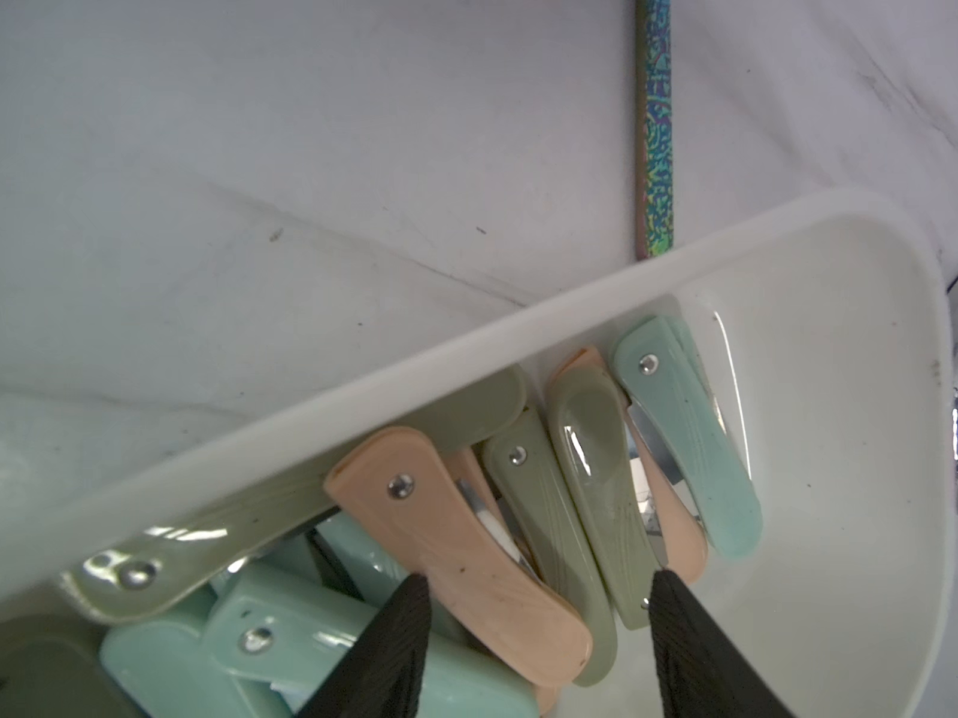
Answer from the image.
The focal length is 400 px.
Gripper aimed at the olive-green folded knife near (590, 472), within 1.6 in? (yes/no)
Yes
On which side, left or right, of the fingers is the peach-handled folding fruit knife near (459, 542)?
Left
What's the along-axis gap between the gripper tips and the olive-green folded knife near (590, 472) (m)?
0.034 m
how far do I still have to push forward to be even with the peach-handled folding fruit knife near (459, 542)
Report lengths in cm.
0.7 cm
